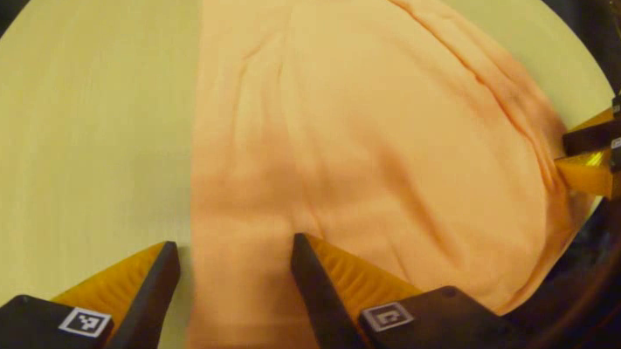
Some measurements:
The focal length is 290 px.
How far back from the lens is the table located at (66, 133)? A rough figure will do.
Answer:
164 mm
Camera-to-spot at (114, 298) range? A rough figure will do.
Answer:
78 mm
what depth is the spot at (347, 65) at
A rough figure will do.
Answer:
202 mm
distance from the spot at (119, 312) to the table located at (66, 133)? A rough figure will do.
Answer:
190 mm
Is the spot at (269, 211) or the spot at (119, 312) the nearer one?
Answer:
The spot at (119, 312)
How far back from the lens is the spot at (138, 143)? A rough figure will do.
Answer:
169 mm
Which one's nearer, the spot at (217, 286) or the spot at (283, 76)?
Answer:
The spot at (217, 286)
